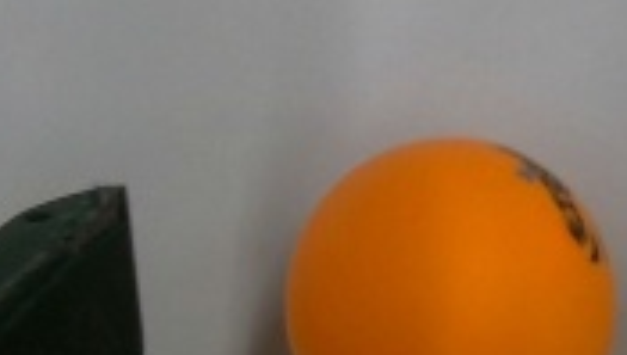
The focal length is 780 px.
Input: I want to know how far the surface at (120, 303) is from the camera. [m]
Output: ~0.089 metres.
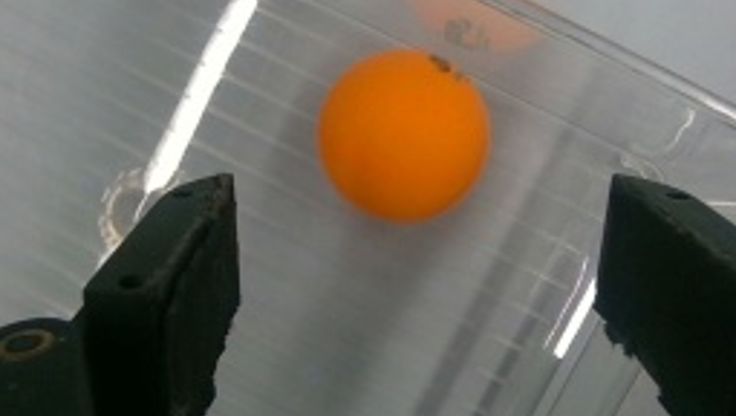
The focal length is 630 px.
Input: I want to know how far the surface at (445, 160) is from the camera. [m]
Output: ~0.140 metres.
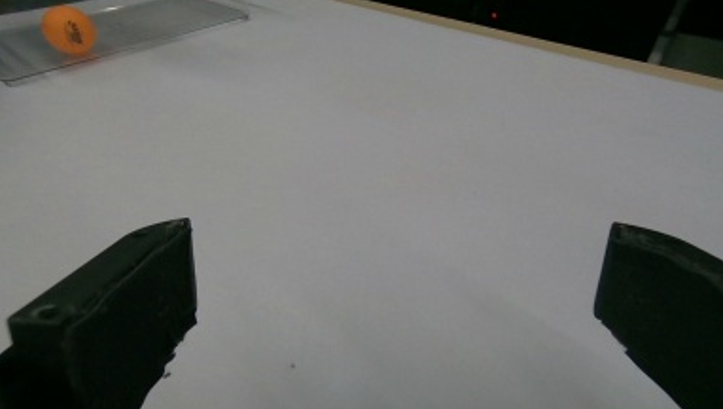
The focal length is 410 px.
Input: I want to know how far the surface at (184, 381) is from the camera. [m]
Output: ~0.148 metres.
